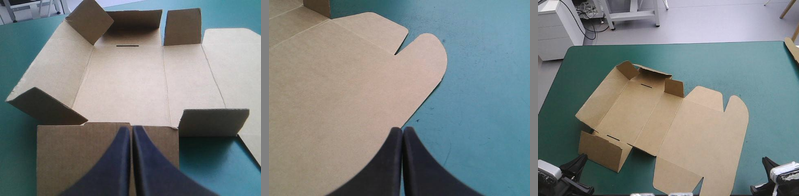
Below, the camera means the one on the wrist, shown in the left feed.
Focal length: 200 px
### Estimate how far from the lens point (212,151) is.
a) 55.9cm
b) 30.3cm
b

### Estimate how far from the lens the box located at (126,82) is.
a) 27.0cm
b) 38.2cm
b

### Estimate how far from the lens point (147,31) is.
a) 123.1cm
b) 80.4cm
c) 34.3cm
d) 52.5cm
d

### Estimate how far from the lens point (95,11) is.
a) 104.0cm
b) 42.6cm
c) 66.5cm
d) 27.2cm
b

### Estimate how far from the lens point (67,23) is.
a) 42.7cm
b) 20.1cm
a

